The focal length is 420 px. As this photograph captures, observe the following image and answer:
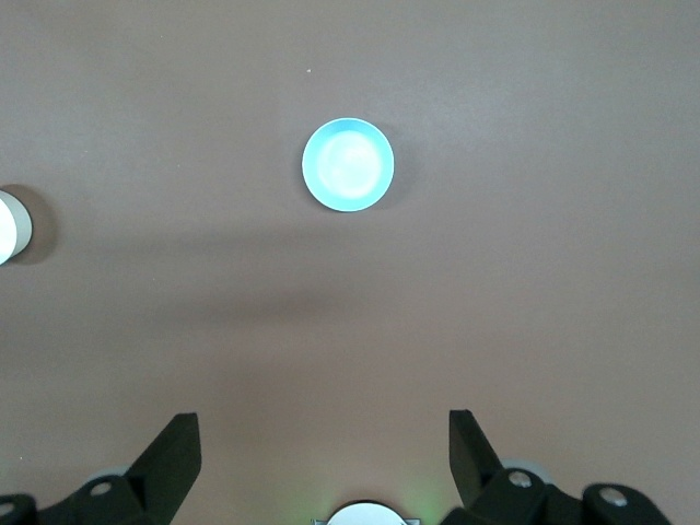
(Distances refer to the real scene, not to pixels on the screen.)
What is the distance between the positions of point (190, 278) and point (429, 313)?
1.194ft

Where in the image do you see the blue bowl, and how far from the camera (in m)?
[348,164], 0.587 m

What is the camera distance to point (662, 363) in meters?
0.637

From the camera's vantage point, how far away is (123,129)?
0.594 m

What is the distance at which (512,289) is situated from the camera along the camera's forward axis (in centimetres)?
62.1

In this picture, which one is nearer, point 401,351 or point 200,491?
point 401,351

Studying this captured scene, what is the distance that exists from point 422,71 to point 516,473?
1.811 feet

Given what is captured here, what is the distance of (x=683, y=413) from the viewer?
0.654 m

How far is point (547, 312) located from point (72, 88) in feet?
2.463

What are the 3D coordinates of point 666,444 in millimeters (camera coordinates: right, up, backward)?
(500, -287, -668)

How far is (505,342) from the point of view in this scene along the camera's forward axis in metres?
0.641

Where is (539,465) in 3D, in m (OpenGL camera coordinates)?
(0.306, -0.329, -0.686)

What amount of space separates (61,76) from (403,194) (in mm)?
501

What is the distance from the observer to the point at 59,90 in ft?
1.919

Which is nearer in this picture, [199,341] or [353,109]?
[353,109]

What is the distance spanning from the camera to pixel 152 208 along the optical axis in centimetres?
61.8

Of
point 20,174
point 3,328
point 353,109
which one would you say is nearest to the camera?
point 353,109

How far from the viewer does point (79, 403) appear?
69.8 cm
